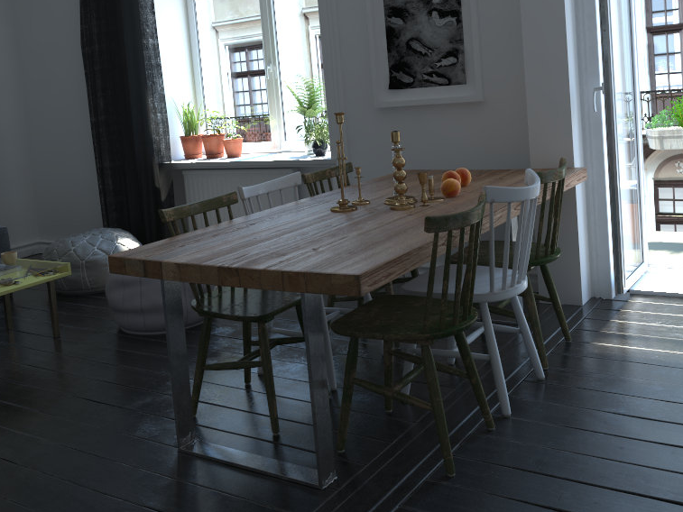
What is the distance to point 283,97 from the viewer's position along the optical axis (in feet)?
18.7

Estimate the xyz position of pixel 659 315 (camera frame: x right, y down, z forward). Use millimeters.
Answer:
(1520, 277, 3964)

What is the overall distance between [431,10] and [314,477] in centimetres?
285

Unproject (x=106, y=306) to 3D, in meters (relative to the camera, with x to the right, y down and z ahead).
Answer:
(-1.45, 0.31, 4.89)

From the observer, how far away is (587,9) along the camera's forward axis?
398 cm

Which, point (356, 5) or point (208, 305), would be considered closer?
point (208, 305)

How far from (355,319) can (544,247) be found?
122cm

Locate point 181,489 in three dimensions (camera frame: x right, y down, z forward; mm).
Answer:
(-511, 738, 2618)

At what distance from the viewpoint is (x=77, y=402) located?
11.2 ft

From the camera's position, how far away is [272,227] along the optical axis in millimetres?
3050

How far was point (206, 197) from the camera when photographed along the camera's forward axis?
571 cm

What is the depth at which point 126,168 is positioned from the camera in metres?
5.83

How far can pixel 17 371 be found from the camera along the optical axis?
12.6ft

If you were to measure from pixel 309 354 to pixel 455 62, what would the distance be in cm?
252

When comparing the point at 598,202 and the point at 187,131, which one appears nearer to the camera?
the point at 598,202

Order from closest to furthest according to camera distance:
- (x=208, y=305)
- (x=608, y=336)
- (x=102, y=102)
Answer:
(x=208, y=305) → (x=608, y=336) → (x=102, y=102)

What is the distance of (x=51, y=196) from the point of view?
21.7 ft

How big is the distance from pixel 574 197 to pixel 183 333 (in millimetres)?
2201

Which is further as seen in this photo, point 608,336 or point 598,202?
point 598,202

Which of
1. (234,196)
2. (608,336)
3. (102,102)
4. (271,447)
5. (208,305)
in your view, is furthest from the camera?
(102,102)

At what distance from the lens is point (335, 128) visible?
16.2ft

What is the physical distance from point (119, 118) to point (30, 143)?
1.31m

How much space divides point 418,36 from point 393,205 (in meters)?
1.68
